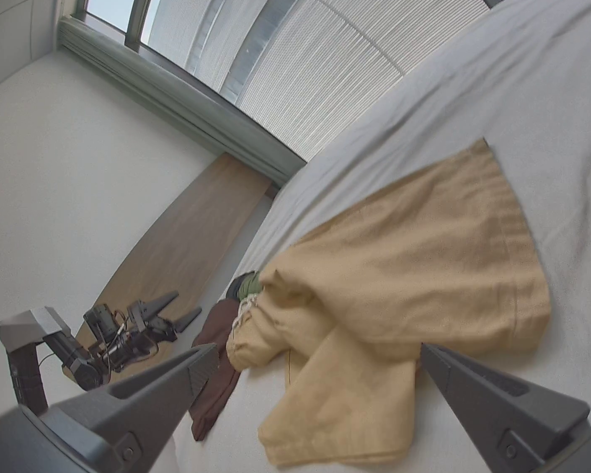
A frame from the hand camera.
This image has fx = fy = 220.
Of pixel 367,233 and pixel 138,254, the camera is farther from pixel 138,254.
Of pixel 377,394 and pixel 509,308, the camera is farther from pixel 377,394.
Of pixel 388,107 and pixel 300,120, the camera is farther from pixel 300,120.
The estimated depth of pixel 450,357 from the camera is 6.7 cm.
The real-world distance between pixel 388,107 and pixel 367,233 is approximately 58.4 cm.
